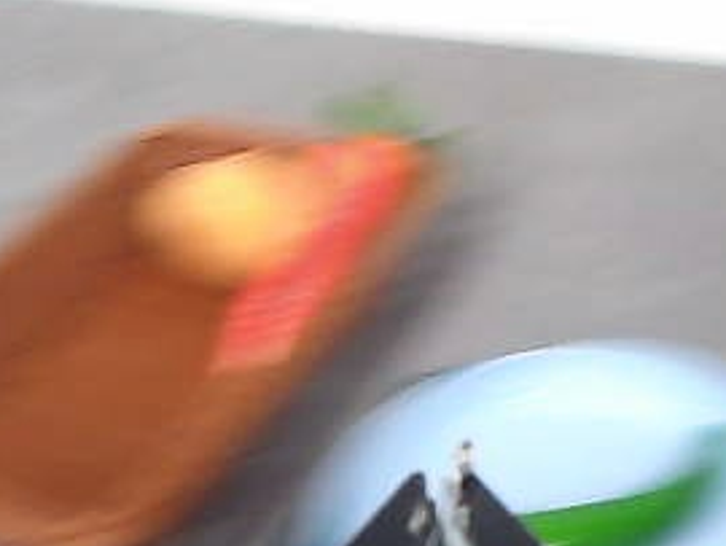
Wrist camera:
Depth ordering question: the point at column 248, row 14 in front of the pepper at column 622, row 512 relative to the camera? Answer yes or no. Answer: No.
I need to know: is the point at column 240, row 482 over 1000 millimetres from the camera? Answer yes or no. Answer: No.
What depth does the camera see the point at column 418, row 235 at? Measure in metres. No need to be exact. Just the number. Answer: 0.68
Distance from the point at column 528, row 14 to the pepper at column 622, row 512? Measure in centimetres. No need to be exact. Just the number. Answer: 46
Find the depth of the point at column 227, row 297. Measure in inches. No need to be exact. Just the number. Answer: 26
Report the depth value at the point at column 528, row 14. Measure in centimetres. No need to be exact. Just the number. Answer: 83
